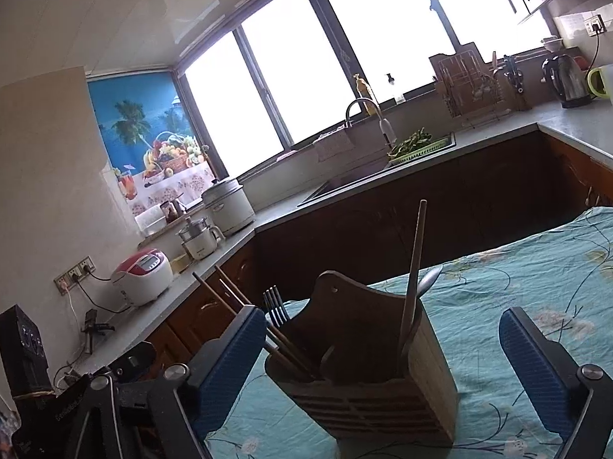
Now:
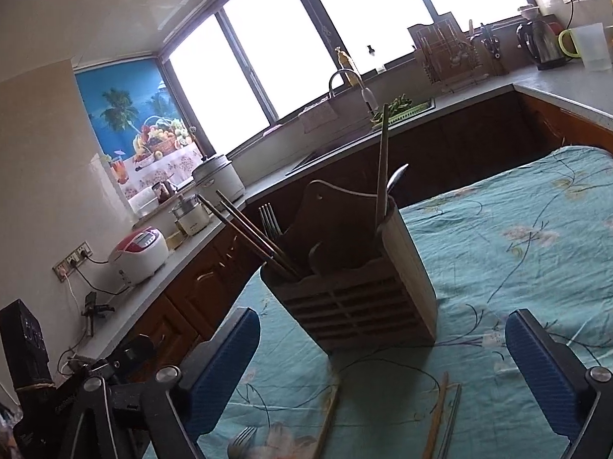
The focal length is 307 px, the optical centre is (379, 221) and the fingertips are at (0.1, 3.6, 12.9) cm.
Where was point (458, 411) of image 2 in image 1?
out of view
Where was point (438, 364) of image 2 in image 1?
out of view
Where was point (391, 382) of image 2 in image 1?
out of view
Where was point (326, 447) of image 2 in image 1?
out of view
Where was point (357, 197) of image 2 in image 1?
[378, 296]
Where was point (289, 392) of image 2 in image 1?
out of view
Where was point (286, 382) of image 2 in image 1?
out of view
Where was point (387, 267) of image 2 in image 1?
[411, 388]
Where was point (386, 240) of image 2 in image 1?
[411, 358]
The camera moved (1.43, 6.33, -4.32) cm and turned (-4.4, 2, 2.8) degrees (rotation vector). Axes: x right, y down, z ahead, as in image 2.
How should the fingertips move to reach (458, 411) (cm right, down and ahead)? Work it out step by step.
Match in image 1: out of view, so can't triangulate
Estimated depth: about 20.0 cm
Right of the camera: about 6.1 cm
Down from the camera: about 14.8 cm
From the fingertips = (right, down, depth) - fingertips = (6.1, 14.8, 20.0) - (0.1, 3.6, 12.9) = (6.0, 11.2, 7.1) cm
Between the fingers? no
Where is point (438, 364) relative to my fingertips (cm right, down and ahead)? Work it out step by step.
Match in image 1: out of view, so can't triangulate
Estimated depth: about 25.1 cm
Right of the camera: about 5.3 cm
Down from the camera: about 12.9 cm
From the fingertips = (right, down, depth) - fingertips = (5.3, 12.9, 25.1) - (0.1, 3.6, 12.9) = (5.2, 9.3, 12.2) cm
Between the fingers? no
